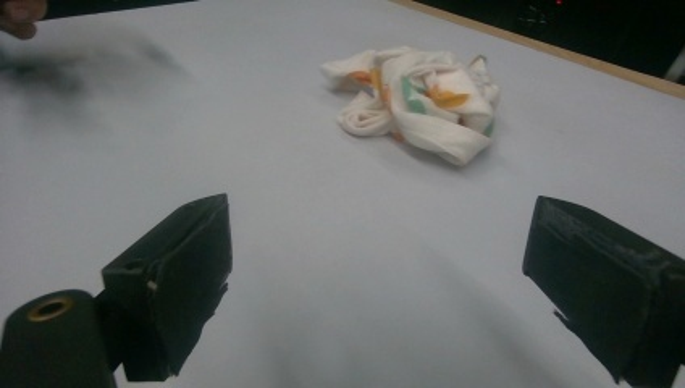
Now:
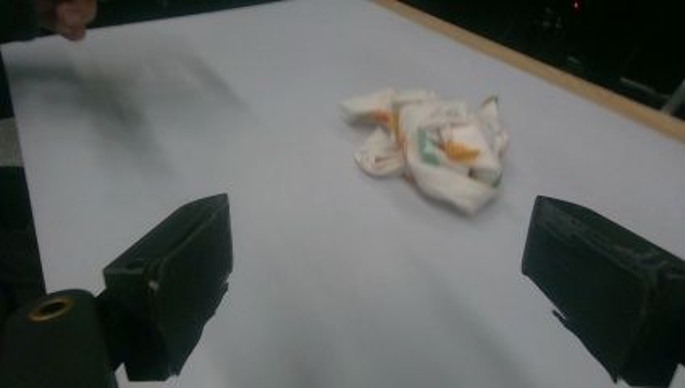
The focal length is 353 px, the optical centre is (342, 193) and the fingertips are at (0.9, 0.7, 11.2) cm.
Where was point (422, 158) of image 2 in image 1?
[407, 107]
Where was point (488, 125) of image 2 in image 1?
[477, 75]
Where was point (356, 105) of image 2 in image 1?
[336, 68]
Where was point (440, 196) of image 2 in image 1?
[429, 146]
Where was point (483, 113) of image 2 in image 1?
[472, 70]
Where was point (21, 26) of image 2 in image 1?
out of view
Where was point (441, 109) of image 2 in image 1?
[426, 58]
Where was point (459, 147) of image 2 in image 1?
[446, 93]
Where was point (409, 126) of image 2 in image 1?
[392, 76]
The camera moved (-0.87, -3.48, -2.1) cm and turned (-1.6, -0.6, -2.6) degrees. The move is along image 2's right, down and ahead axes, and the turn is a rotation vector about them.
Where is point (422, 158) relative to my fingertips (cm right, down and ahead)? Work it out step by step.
Match in image 1: (407, 107)
Lens distortion: small
Without the rotation = (407, 107) rotated by (1.6, 0.6, 2.6) degrees = (415, 99)
Disparity in y = 99 - 158 = -59 px
Pixels from centre = 99 - 193 = -94 px
Depth = (focal length × move down - pixels from centre × move ahead) / disparity = (353 × (-3.48) - (-94) × (-2.1)) / (-59) = (-1228.44 - 197.4) / (-59) = -1425.84 / (-59) = 24.2 cm
Right of the camera = (x - centre x) × depth / focal length = (422 - 342) × 24.2 / 353 = 5.5 cm
Down from the camera = (y - centre y) × depth / focal length = (158 - 193) × 24.2 / 353 = -2.4 cm
From the fingertips = (right, down, depth) - fingertips = (5.5, -2.4, 24.2) - (0.9, 0.7, 11.2) = (4.6, -3.1, 13.0) cm
Between the fingers? no
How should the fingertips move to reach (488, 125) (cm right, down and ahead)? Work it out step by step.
Match in image 1: (477, 75)
Lens distortion: small
Without the rotation = (477, 75) rotated by (1.6, 0.6, 2.6) degrees = (488, 70)
Disparity in y = 70 - 125 = -55 px
Pixels from centre = 70 - 193 = -123 px
Depth = (focal length × move down - pixels from centre × move ahead) / disparity = (353 × (-3.48) - (-123) × (-2.1)) / (-55) = (-1228.44 - 258.3) / (-55) = -1486.74 / (-55) = 27.0 cm
Right of the camera = (x - centre x) × depth / focal length = (488 - 342) × 27.0 / 353 = 11.2 cm
Down from the camera = (y - centre y) × depth / focal length = (125 - 193) × 27.0 / 353 = -5.2 cm
From the fingertips = (right, down, depth) - fingertips = (11.2, -5.2, 27.0) - (0.9, 0.7, 11.2) = (10.3, -5.9, 15.8) cm
Between the fingers? no
